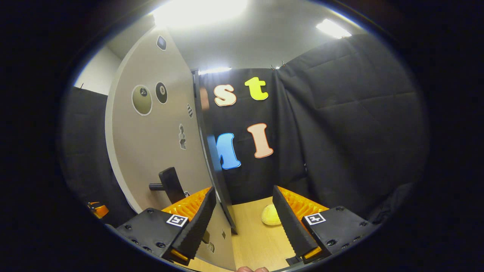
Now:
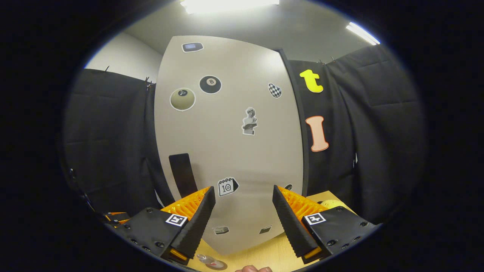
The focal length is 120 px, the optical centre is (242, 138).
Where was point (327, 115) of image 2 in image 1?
[271, 121]
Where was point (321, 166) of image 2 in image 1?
[268, 172]
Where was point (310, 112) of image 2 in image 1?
[252, 120]
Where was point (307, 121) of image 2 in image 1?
[248, 129]
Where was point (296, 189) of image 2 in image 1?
hidden
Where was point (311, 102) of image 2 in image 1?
[252, 111]
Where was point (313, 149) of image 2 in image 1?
[256, 155]
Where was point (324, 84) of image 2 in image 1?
[270, 90]
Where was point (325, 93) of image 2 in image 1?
[271, 99]
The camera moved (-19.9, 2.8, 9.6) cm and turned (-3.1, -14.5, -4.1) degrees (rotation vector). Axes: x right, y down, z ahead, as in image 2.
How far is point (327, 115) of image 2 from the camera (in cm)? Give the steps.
Match in image 1: (271, 121)
Lens distortion: too large to triangulate
Depth ~ 79.7 cm
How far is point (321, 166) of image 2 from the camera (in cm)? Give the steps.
Match in image 1: (268, 172)
Lens distortion: too large to triangulate
Depth ~ 78.7 cm
